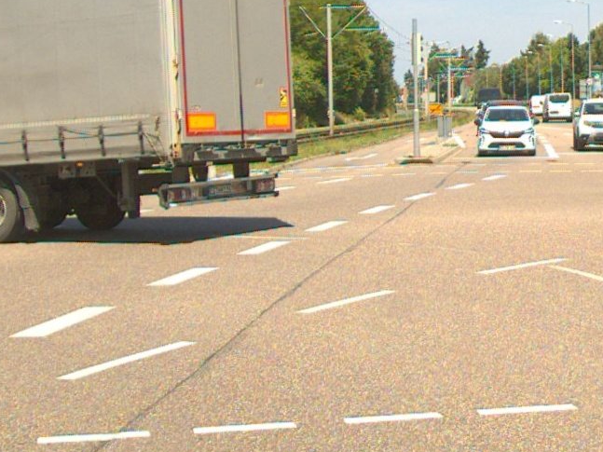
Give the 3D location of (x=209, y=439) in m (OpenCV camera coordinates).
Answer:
(-0.42, 0.94, 7.21)

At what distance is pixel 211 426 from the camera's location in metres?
7.48

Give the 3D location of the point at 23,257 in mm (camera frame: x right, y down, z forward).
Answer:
(-3018, 315, 17232)

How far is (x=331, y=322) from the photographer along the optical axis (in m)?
10.7

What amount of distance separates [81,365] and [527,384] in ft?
9.05

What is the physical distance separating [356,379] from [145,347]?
80.2 inches

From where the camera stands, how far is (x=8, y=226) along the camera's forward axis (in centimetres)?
1915

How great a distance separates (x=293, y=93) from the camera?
62.2 ft

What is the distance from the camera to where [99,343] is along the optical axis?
10303 mm

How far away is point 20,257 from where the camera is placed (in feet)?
56.1

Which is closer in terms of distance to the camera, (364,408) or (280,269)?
(364,408)

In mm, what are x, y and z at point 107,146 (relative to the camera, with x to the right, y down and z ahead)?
(-2237, -887, 18016)

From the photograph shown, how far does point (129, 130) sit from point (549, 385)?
10.3 meters

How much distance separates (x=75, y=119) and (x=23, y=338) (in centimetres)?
762

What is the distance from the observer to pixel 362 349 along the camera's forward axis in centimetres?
965

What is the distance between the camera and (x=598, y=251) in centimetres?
1549

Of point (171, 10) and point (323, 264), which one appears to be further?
point (171, 10)

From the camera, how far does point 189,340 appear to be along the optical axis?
33.6 ft

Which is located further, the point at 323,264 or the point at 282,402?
the point at 323,264

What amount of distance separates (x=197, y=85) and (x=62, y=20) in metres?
1.98

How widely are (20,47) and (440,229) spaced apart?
5.47 meters

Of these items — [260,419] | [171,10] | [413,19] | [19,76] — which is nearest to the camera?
[260,419]

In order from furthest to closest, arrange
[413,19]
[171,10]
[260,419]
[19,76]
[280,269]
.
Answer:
[413,19] → [19,76] → [171,10] → [280,269] → [260,419]
